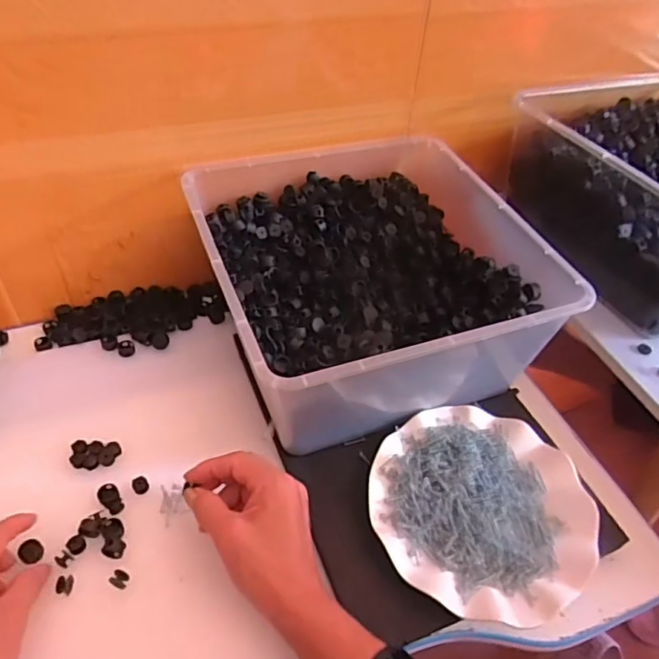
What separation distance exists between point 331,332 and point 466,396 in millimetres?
147

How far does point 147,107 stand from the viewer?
524 mm

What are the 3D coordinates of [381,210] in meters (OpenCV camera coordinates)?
(0.058, -0.134, 0.643)

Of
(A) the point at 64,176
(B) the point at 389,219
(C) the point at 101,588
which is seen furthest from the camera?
(B) the point at 389,219

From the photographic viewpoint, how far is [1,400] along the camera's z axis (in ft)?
1.782

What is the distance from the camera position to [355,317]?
0.569m

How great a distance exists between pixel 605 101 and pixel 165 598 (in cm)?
74.1

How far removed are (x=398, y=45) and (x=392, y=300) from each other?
25.9 centimetres

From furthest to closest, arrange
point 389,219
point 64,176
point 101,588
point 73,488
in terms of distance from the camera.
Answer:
point 389,219
point 64,176
point 73,488
point 101,588

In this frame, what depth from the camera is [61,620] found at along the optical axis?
0.410m

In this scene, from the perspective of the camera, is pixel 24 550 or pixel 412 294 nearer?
pixel 24 550

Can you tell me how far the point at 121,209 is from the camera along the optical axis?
1.916 ft

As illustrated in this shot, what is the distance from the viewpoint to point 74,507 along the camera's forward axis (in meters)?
0.470

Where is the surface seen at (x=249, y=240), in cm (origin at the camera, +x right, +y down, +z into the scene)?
(-8.4, -9.4, 60.3)

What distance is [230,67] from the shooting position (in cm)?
51.6

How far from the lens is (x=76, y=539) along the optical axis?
1.485 ft

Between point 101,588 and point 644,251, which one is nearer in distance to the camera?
point 101,588

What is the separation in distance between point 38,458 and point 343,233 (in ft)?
1.210

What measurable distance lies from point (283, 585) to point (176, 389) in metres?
0.241

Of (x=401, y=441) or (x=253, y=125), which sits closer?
(x=401, y=441)

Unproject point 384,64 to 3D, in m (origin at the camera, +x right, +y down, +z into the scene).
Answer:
(0.057, -0.273, 0.588)

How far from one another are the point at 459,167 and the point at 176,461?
424 mm

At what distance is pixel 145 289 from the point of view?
66.1cm
